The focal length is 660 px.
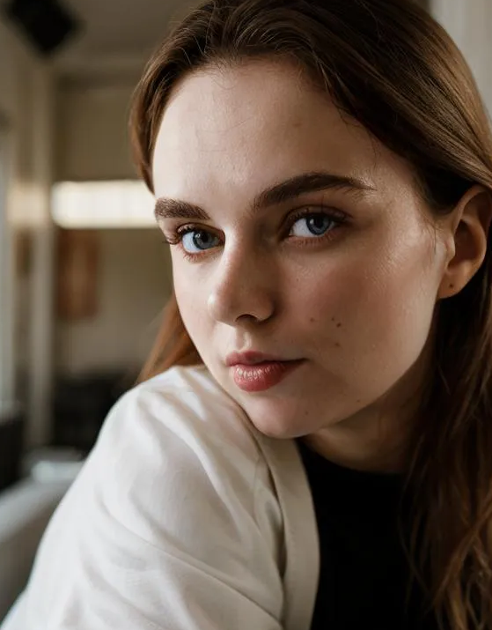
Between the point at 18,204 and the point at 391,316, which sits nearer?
the point at 391,316

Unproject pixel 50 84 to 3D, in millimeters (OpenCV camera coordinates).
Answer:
(-1231, -1454, 4200)

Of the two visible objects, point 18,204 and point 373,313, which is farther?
point 18,204

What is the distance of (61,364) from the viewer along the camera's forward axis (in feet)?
14.3

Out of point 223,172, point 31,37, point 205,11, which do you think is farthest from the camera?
point 31,37

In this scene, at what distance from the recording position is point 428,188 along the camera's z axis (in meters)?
0.64

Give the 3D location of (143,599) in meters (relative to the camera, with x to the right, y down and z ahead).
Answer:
(-0.09, 0.24, 0.56)

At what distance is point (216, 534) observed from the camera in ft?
1.99

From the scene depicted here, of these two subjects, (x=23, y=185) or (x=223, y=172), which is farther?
(x=23, y=185)

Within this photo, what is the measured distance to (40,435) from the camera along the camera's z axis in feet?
13.6

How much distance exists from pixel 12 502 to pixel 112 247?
11.2 ft

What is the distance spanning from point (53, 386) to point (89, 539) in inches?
148

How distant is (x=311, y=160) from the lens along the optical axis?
558 mm

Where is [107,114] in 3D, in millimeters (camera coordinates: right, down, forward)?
(-900, -1302, 4335)

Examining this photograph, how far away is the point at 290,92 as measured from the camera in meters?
0.57

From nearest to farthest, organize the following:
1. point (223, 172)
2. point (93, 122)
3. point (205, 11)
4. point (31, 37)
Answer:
point (223, 172) → point (205, 11) → point (31, 37) → point (93, 122)

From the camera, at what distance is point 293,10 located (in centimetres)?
60

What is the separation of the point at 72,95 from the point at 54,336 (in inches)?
62.2

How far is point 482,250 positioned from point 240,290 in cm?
29

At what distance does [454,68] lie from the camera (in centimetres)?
66

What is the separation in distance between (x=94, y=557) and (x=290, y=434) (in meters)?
0.21

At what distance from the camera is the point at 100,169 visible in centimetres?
434

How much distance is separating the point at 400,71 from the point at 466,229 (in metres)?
0.18
